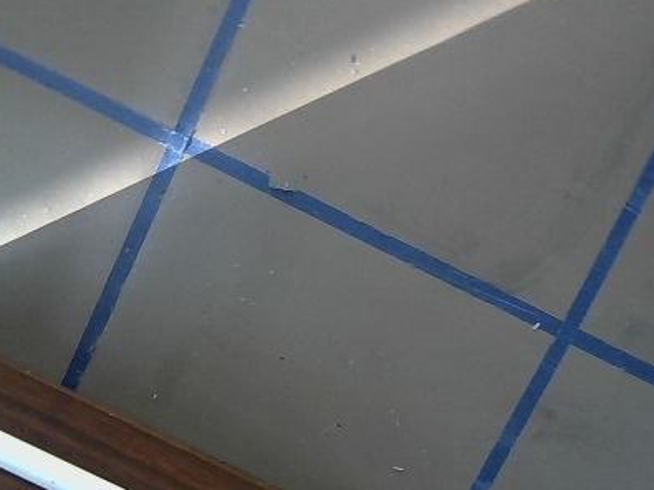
farther of the spot at pixel (90,457) and the spot at pixel (318,285) = spot at pixel (318,285)
camera-to-spot at pixel (555,116) distance (m) = 0.420
the spot at pixel (290,265) z-depth (m) = 0.436
depth reading for the spot at pixel (204,182) (m) = 0.436
straight-line distance the spot at pixel (555,116) to the spot at pixel (204,182) (m) = 0.196
sensor-to-spot at pixel (305,413) distance (m) = 0.441
